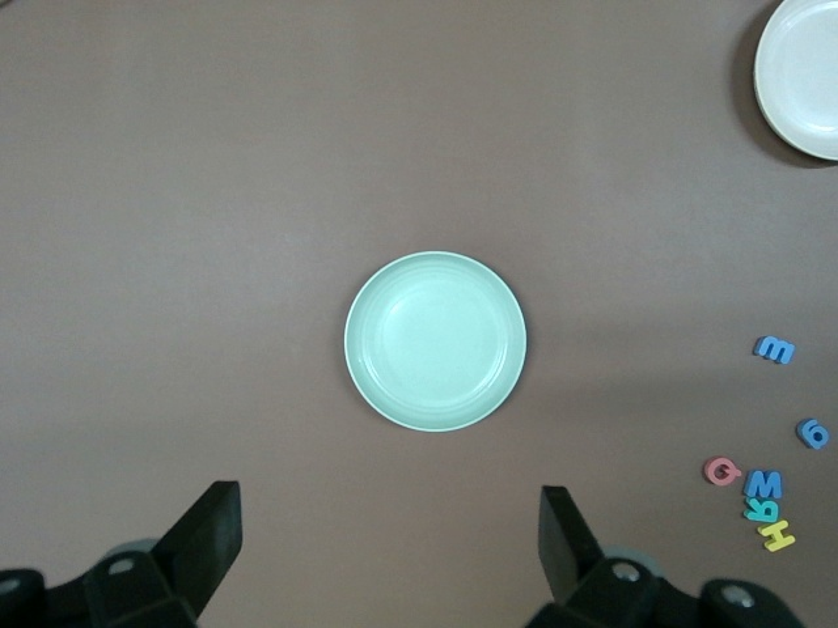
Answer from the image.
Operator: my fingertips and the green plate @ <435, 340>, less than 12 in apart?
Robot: No.
